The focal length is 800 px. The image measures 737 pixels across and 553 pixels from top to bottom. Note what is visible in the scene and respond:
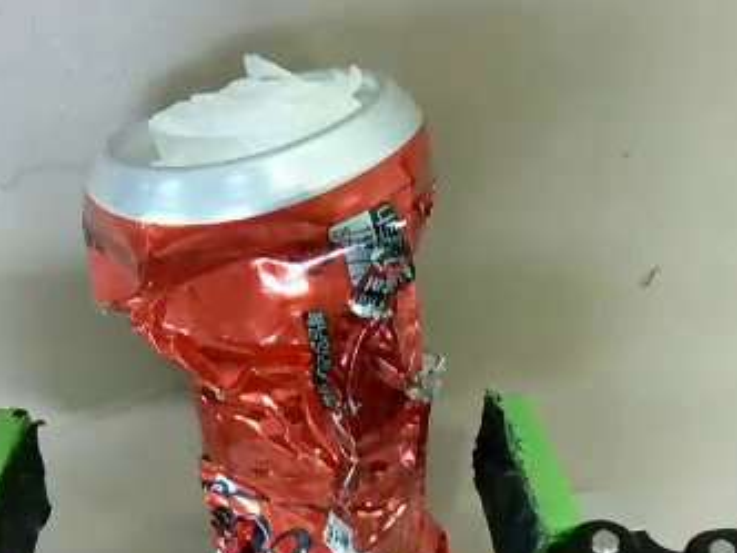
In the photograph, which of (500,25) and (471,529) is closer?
(500,25)

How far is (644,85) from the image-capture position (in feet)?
0.518

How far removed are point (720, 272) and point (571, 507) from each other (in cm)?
9.8

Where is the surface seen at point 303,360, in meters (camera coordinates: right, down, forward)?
(-0.010, 0.013, 0.121)

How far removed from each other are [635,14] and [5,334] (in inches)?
5.85

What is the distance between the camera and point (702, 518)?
0.745 feet

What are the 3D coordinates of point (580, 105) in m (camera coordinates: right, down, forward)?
(0.044, -0.034, 0.158)

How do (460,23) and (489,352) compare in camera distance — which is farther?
(489,352)

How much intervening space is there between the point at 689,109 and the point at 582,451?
0.297 feet

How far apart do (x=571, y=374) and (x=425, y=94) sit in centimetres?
7.9

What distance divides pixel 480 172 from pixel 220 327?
69 millimetres

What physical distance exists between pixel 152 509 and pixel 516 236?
0.110 m

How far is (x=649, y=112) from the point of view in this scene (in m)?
0.161

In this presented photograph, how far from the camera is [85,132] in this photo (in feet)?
0.473

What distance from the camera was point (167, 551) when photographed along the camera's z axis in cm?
19.9

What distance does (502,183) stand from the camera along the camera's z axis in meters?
0.163

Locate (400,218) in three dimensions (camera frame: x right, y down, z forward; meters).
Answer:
(0.005, -0.008, 0.115)

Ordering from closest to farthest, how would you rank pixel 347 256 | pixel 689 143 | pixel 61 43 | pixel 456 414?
pixel 347 256, pixel 61 43, pixel 689 143, pixel 456 414

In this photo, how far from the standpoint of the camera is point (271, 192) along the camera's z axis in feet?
0.351

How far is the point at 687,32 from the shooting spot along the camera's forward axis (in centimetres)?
15.4

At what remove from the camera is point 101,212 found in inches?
4.50

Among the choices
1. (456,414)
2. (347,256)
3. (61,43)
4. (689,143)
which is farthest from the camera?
(456,414)

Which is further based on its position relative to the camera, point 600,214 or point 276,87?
point 600,214
